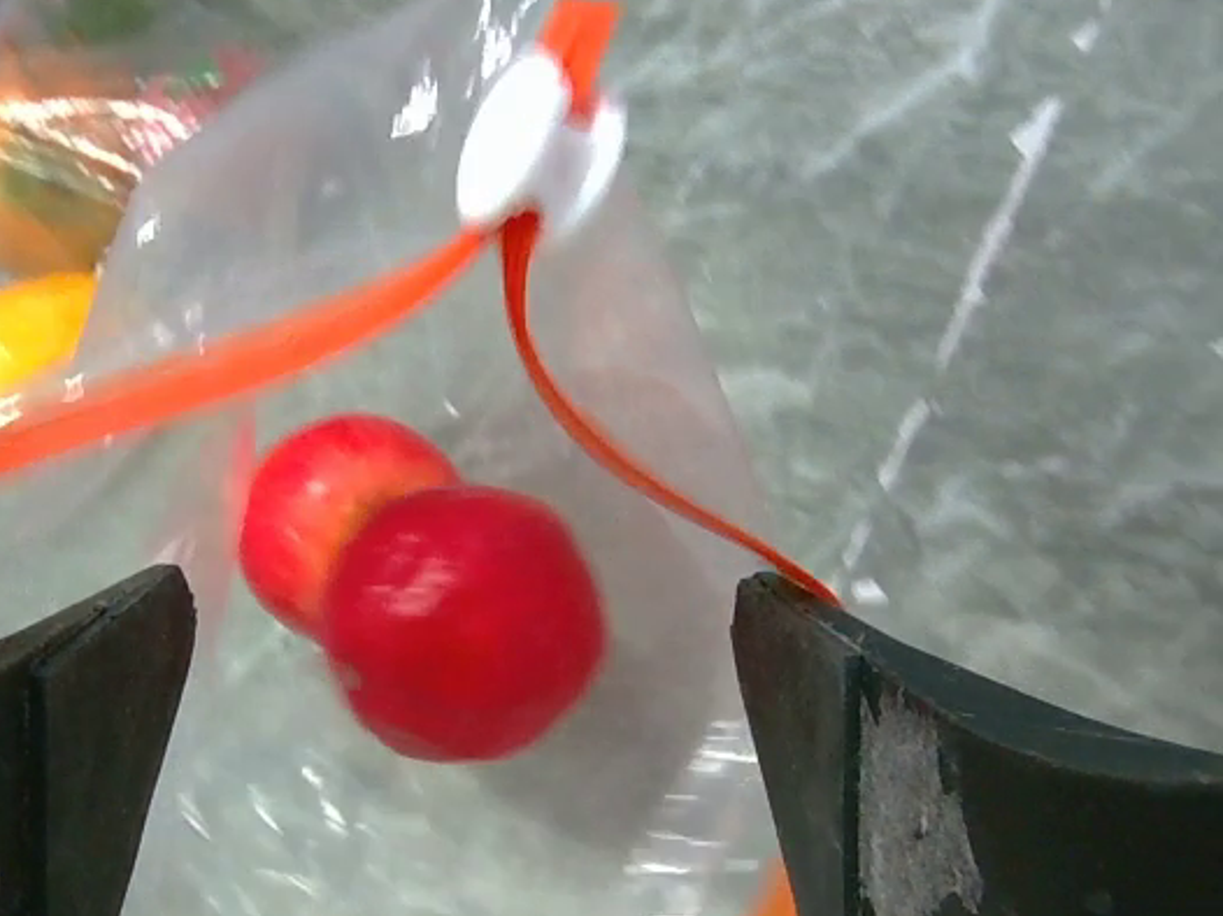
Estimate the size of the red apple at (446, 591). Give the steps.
True size: about 7.3 cm
Endpoints: (400, 497), (524, 747)
Apparent size = sqrt((524 - 400)^2 + (747 - 497)^2) = 279 px
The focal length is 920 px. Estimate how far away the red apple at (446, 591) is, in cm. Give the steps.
Depth = focal length * true size / apparent size = 920 * 7.3 / 279 = 24.1 cm
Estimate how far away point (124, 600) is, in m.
0.12
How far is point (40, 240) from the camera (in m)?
0.38
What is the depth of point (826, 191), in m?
0.32
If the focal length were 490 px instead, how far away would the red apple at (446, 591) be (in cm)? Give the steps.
Depth = focal length * true size / apparent size = 490 * 7.3 / 279 = 12.8 cm
